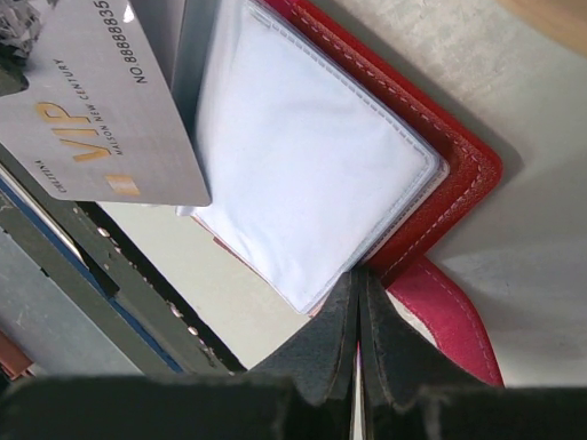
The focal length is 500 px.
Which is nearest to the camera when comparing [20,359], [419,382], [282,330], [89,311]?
[419,382]

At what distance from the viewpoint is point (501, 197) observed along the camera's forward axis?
0.350 ft

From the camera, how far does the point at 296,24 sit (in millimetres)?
109

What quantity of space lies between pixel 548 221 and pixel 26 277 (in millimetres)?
381

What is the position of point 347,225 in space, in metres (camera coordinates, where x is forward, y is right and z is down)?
(0.130, 0.015, 0.002)

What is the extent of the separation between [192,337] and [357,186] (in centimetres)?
18.2

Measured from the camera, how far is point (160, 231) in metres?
0.22

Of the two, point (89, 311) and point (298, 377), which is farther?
point (89, 311)

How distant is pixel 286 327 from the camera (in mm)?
206

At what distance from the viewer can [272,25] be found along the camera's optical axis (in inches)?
4.28

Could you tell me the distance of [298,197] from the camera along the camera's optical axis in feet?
0.45

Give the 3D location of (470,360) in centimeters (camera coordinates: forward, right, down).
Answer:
(13.1, 4.9, 3.9)

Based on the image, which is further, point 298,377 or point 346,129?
point 346,129

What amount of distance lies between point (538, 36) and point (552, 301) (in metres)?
0.07

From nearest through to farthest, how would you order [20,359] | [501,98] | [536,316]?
[501,98] < [536,316] < [20,359]

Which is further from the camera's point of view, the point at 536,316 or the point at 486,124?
the point at 536,316

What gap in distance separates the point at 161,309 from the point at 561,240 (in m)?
0.22

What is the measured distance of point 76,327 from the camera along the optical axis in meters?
0.40

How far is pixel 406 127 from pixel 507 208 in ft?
0.10

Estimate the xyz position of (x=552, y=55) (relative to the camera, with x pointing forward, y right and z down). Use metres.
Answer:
(0.083, 0.047, -0.030)

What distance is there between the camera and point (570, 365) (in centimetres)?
12.3

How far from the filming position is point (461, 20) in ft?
0.30
